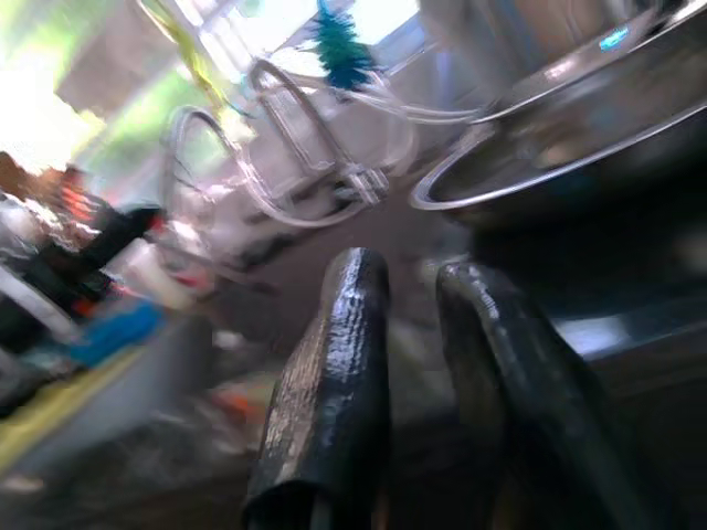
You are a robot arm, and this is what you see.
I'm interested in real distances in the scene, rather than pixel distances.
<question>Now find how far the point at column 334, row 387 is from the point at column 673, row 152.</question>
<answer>15.6 centimeters.</answer>
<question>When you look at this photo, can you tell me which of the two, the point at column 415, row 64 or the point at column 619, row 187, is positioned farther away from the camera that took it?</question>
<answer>The point at column 415, row 64.</answer>
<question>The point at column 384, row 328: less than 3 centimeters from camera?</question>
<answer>No.</answer>
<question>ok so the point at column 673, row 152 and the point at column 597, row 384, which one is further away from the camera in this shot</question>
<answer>The point at column 673, row 152.</answer>
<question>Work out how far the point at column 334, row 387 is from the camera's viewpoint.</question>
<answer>5.9 centimeters.</answer>
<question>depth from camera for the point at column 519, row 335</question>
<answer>6.4 centimeters.</answer>
